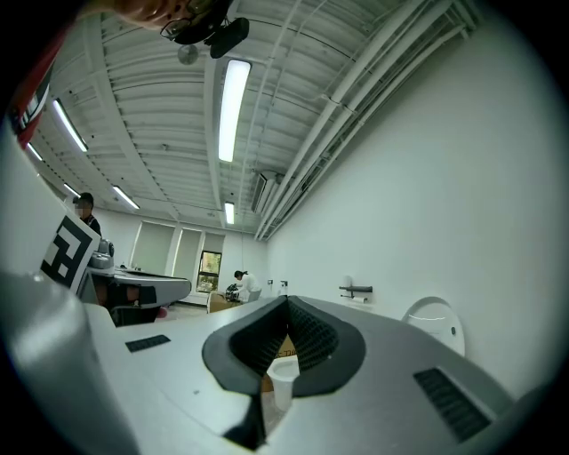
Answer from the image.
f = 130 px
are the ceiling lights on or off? on
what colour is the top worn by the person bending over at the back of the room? white
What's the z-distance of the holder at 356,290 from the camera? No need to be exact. Roughly 3 ft.
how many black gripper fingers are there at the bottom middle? two
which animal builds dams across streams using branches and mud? beavers build dams out of branches and mud.
